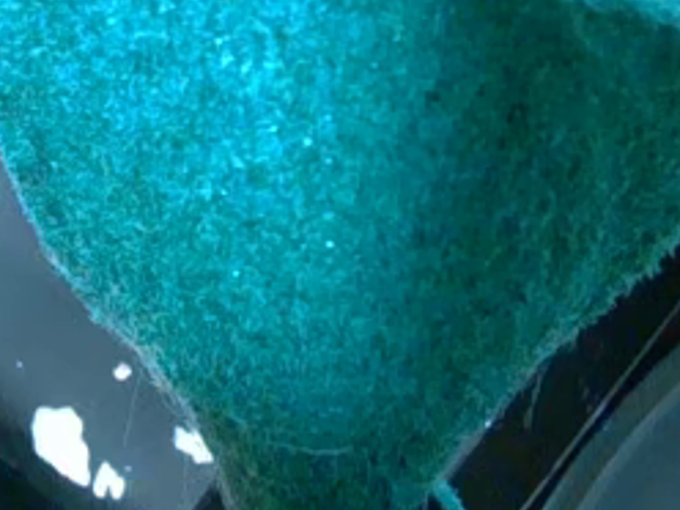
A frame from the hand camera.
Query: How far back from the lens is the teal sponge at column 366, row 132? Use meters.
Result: About 0.06 m
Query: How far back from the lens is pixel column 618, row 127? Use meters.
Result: About 0.06 m
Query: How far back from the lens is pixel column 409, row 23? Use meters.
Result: About 0.06 m
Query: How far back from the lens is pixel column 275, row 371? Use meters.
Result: About 0.07 m
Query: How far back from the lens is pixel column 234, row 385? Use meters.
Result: About 0.07 m
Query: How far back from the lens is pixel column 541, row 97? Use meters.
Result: About 0.06 m
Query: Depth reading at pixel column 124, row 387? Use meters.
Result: About 0.27 m
